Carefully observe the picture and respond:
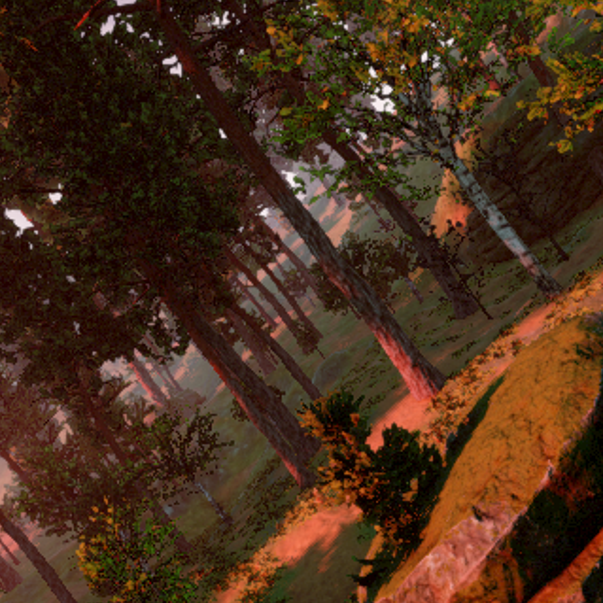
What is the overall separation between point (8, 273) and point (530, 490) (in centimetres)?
3054

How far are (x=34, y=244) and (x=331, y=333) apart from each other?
28.6 meters

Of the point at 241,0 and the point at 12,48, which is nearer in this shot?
the point at 12,48

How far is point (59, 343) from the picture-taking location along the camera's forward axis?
30.6m

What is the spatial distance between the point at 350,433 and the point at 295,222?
15010 millimetres

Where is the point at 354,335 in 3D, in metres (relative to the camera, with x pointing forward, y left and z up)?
(49.31, -3.87, -3.01)

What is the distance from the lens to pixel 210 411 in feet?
185

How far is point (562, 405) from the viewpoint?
425 inches

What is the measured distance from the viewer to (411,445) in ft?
45.7

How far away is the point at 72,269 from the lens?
2771 centimetres

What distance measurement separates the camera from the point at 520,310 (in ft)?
96.6

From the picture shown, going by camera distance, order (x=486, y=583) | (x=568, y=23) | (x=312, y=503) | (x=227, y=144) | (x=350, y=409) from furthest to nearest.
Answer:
(x=568, y=23) → (x=227, y=144) → (x=312, y=503) → (x=350, y=409) → (x=486, y=583)

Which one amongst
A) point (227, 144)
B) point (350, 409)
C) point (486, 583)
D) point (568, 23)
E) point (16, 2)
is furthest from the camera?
point (568, 23)

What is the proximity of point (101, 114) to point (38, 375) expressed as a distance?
18.7 metres

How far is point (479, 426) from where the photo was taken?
13.1 meters

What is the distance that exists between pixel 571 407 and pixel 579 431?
45 centimetres

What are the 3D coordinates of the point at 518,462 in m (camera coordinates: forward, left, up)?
(10.76, -3.63, -2.82)

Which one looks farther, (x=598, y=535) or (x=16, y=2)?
(x=16, y=2)

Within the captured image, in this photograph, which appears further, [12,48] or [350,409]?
[12,48]

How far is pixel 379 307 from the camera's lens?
87.1 ft

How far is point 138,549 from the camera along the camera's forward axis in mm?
18594

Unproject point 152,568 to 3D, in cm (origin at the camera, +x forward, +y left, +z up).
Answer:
(3491, 928, -1663)

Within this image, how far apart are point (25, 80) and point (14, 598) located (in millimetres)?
38039
